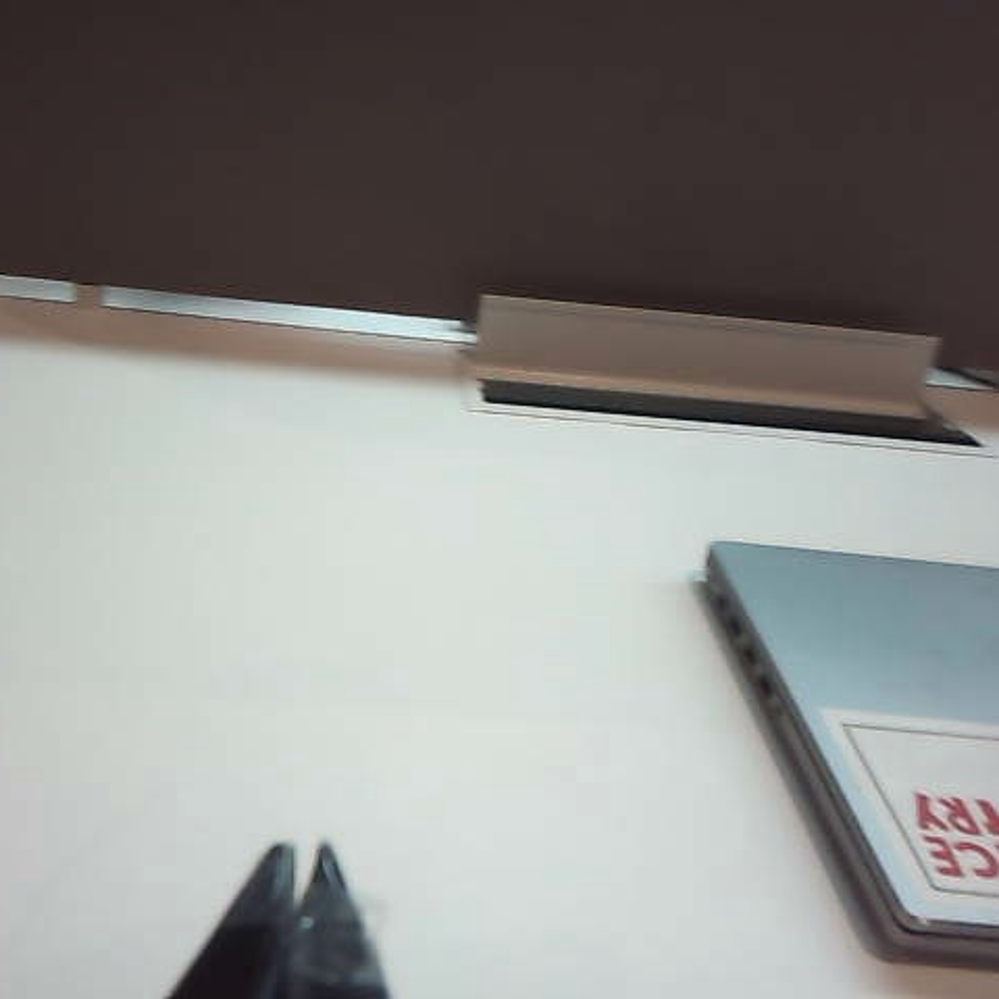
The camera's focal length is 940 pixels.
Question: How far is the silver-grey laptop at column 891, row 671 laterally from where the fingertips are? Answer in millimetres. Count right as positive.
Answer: 211

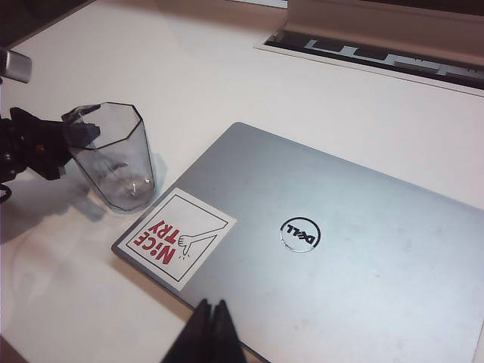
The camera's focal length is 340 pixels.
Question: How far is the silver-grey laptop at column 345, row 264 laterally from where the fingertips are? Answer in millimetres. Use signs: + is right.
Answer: 96

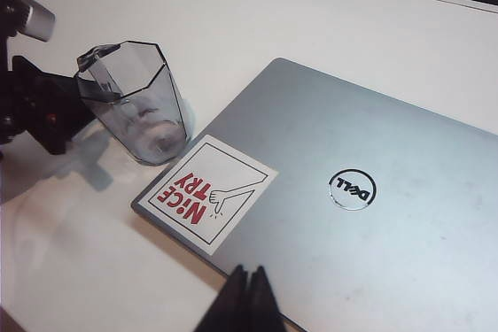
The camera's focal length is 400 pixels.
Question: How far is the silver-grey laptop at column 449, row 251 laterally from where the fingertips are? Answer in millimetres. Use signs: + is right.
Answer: 125

